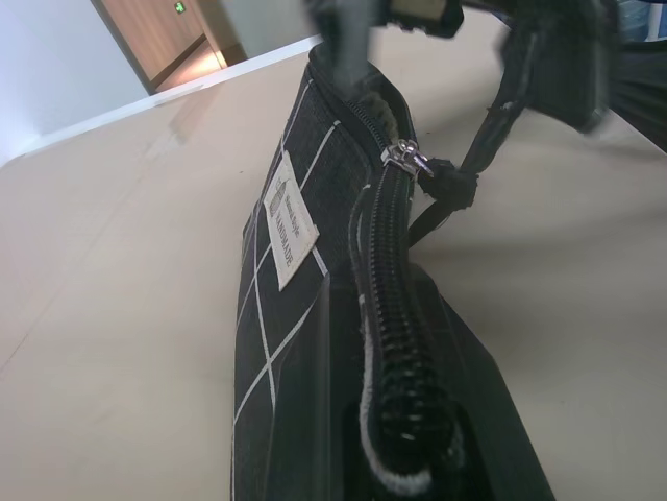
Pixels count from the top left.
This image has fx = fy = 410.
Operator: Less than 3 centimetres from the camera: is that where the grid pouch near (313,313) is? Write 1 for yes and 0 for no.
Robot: 0
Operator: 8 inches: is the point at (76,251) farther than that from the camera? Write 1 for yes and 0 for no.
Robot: 1
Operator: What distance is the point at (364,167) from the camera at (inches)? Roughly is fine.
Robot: 4 inches
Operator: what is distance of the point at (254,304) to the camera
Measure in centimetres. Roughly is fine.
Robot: 17 centimetres
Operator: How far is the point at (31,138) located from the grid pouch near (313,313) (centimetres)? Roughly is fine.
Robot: 95 centimetres
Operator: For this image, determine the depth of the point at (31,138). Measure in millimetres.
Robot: 794 millimetres
